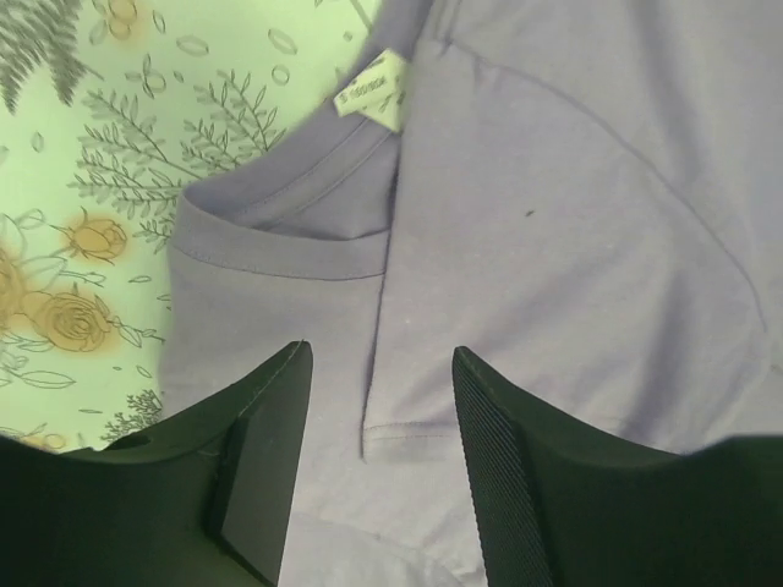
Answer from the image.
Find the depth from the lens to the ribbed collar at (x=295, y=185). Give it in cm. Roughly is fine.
19
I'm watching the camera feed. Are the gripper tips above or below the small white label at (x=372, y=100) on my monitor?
below
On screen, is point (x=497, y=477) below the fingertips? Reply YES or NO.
YES
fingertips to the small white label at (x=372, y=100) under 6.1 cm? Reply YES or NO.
NO
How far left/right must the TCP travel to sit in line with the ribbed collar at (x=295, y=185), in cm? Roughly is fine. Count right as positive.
-3
